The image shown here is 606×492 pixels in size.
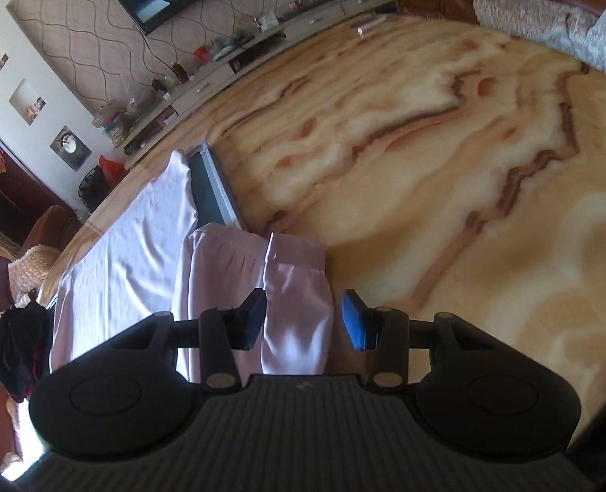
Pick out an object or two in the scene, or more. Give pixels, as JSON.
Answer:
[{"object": "hanging sleeve", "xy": [299, 302]}]

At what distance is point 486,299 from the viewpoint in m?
0.167

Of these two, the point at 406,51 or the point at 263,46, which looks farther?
the point at 263,46

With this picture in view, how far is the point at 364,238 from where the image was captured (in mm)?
245

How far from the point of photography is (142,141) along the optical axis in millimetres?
1695

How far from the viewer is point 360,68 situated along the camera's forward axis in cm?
44.2

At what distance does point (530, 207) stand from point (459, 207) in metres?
0.065

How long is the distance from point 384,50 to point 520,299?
49.5 cm

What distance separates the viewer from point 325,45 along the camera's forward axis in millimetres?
597

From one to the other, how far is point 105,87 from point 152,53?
438mm

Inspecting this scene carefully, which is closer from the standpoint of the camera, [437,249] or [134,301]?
[437,249]

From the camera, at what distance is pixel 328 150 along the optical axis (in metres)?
0.339

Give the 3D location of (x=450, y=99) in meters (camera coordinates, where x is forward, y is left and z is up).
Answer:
(0.293, -0.180, 0.167)

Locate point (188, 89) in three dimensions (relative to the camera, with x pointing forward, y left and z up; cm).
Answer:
(159.8, 79.3, 96.2)

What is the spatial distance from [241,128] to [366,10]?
195.5 centimetres

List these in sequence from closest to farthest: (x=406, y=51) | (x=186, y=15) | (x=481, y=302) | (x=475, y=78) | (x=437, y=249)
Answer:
1. (x=481, y=302)
2. (x=437, y=249)
3. (x=475, y=78)
4. (x=406, y=51)
5. (x=186, y=15)

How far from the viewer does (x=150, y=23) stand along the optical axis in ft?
4.237

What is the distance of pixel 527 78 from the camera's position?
246 mm
